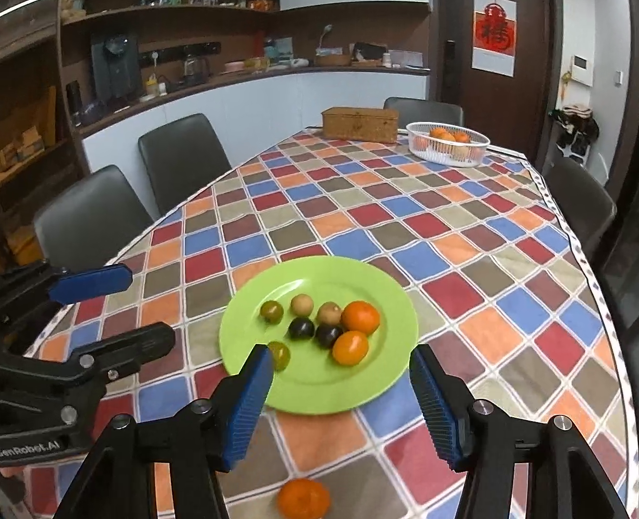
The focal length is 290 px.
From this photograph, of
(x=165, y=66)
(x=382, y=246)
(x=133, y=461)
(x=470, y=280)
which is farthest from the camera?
(x=165, y=66)

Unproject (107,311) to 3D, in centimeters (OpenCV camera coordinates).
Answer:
(-34.0, 7.8, 37.0)

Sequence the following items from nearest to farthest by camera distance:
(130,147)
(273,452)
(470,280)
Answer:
(273,452)
(470,280)
(130,147)

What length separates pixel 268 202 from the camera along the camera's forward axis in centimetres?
59.0

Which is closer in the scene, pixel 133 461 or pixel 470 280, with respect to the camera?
pixel 133 461

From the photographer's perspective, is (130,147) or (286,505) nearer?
(286,505)

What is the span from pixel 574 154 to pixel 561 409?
2005 millimetres

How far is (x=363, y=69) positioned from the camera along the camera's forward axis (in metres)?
1.618

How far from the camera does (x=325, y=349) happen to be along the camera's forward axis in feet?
0.984

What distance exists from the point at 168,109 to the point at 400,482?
4.413 feet

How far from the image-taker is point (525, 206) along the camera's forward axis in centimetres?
53.7

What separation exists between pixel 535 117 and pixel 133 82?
2675 mm

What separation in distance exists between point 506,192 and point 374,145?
443 millimetres

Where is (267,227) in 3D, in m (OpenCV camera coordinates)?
(-0.091, -0.056, 0.509)

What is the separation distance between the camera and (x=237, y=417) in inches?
3.07

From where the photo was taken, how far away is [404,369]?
0.841 feet

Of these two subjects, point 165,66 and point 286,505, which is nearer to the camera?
point 286,505

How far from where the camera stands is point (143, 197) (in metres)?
0.985

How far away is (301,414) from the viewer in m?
0.230

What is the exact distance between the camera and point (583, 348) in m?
0.249

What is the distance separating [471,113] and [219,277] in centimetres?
230.2

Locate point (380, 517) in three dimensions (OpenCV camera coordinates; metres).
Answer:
(0.044, 0.208, 0.163)

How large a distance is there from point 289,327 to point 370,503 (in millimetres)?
197
